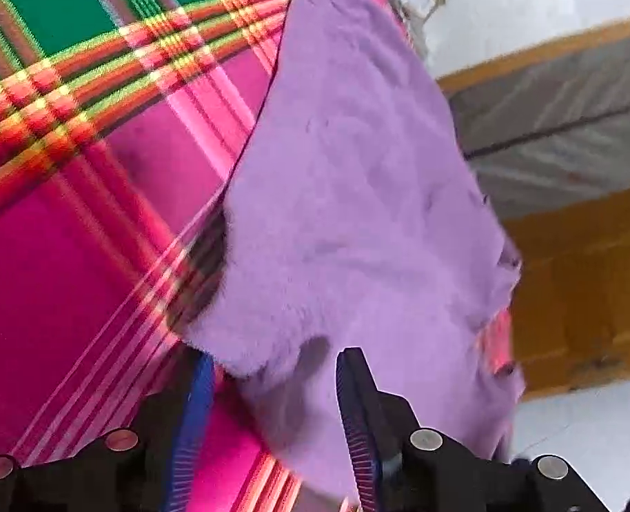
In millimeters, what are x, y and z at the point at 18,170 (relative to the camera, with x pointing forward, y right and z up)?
(87, -74, 22)

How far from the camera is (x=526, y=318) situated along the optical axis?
140.8 cm

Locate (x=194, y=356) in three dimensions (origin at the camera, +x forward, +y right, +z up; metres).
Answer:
(0.113, -0.033, -0.028)

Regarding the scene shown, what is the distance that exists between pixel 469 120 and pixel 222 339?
6.113 ft

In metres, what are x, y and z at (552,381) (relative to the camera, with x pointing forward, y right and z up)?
(1.128, 0.734, -0.382)

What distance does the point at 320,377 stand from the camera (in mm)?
161

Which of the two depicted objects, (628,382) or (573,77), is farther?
(573,77)

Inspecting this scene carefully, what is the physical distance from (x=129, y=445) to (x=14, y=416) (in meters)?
0.031

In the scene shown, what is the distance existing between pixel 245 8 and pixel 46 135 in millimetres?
147

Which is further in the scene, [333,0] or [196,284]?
[333,0]

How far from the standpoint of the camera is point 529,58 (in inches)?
49.25

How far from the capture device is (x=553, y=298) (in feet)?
4.613

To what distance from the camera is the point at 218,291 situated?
13.3 centimetres

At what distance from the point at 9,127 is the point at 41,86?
17 mm

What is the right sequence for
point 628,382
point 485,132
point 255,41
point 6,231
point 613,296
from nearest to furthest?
point 6,231
point 255,41
point 628,382
point 613,296
point 485,132

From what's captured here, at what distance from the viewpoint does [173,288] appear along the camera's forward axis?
0.411 feet

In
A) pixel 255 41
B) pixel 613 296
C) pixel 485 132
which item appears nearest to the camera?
pixel 255 41

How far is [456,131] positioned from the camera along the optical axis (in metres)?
1.785

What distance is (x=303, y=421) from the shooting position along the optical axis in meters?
0.151

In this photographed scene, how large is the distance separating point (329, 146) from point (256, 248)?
3.46 inches

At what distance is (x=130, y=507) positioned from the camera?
0.204ft

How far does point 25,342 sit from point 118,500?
4.6cm

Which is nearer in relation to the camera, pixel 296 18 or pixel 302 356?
pixel 302 356
